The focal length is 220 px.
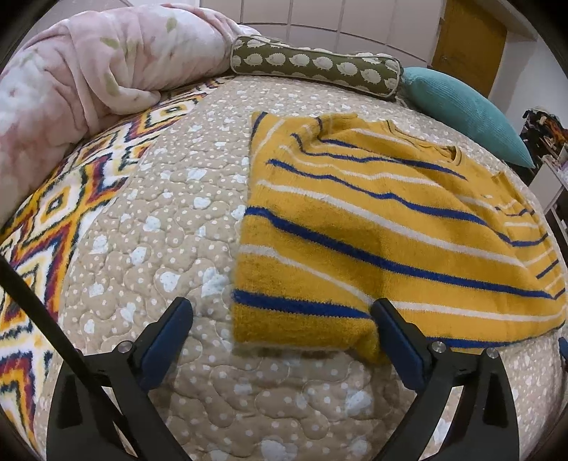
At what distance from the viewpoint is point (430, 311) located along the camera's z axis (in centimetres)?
9.2

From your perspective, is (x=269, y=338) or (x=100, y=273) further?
(x=100, y=273)

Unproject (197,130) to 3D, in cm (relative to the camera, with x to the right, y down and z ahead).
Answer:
(-9.9, -12.6, 22.0)

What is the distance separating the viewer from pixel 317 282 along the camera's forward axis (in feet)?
0.296

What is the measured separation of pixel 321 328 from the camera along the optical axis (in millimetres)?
81

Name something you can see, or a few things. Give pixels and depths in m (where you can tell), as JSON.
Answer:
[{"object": "teal cushion", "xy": [465, 110]}, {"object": "yellow sweater", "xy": [373, 227], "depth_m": 0.102}, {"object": "bunched pink fleece blanket", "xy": [89, 67]}, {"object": "olive bolster", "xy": [312, 67], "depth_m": 0.371}, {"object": "beige quilted bedspread", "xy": [185, 248], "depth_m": 0.127}, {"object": "zigzag-patterned throw", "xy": [53, 220]}]

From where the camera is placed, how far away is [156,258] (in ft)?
0.392

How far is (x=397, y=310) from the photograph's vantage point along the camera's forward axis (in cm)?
9.5

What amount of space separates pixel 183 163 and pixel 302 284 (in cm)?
16.0

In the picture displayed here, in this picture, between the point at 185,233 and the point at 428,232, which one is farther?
the point at 185,233

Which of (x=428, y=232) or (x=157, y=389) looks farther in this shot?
(x=428, y=232)

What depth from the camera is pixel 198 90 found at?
0.362m

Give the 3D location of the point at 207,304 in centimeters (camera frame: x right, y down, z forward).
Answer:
(-4.0, 3.6, 10.8)

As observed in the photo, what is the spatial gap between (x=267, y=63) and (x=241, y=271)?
50.8cm

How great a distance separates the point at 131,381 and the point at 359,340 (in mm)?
93

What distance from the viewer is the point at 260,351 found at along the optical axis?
0.096m

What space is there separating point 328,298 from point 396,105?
498 millimetres

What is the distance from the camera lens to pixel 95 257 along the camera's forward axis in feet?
0.365
